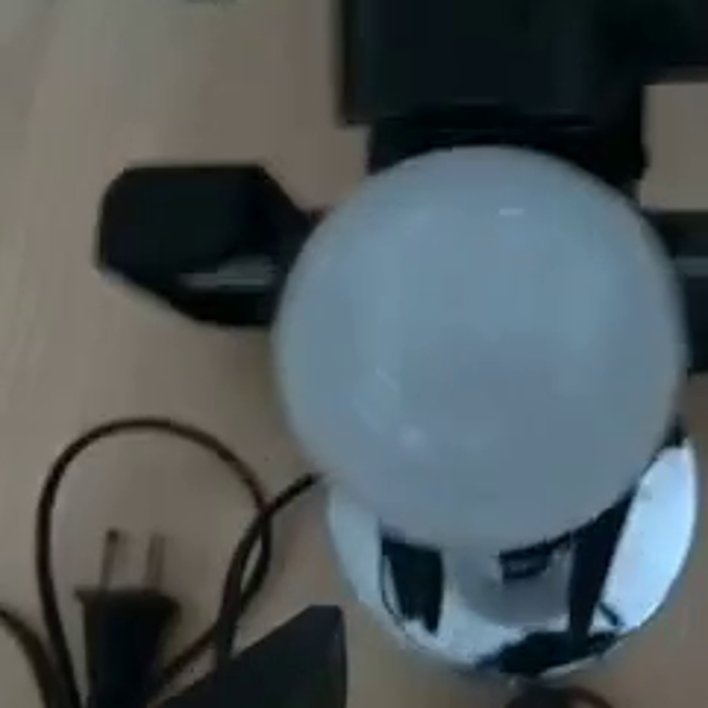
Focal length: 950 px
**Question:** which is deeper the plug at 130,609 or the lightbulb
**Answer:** The plug

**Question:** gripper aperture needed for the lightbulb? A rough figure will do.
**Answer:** Approx. 0.06 metres

